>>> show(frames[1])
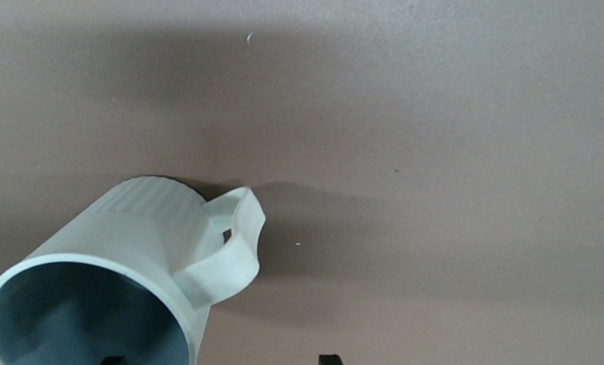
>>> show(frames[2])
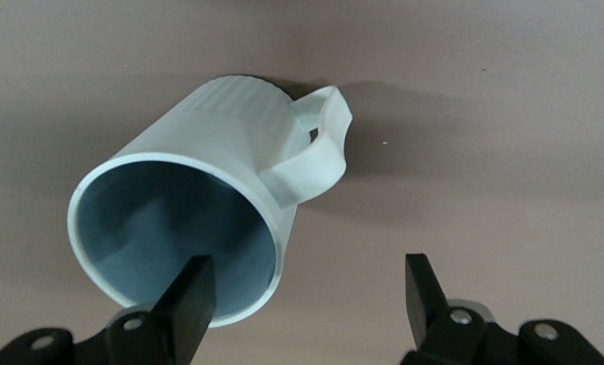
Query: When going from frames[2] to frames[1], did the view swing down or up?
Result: up
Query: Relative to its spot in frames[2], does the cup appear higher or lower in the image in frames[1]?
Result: lower
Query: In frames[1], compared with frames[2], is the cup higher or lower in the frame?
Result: lower
